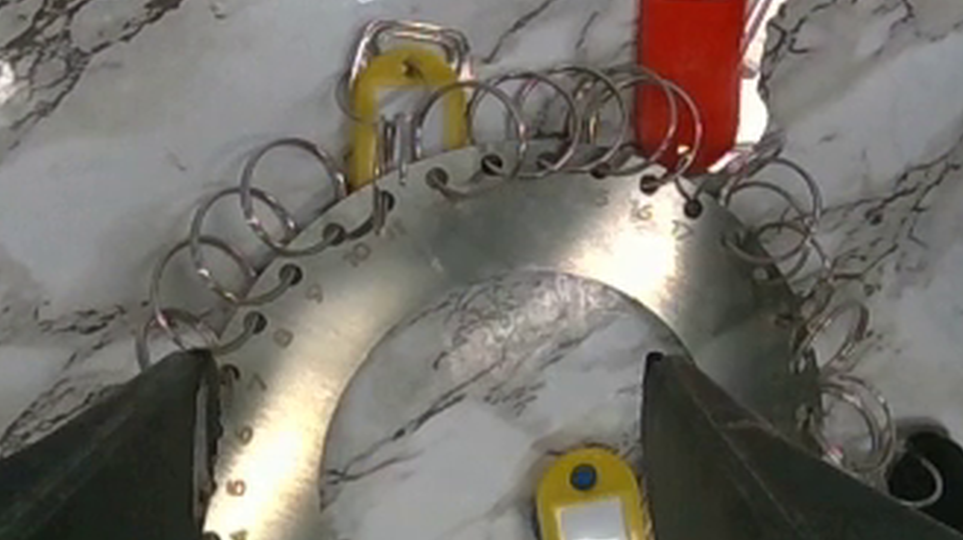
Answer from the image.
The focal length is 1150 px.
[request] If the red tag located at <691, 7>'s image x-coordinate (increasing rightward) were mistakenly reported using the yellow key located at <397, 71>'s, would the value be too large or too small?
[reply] too small
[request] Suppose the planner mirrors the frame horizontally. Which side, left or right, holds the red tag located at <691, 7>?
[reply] left
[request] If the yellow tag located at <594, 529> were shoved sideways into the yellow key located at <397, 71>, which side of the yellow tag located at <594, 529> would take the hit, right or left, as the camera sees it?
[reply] left
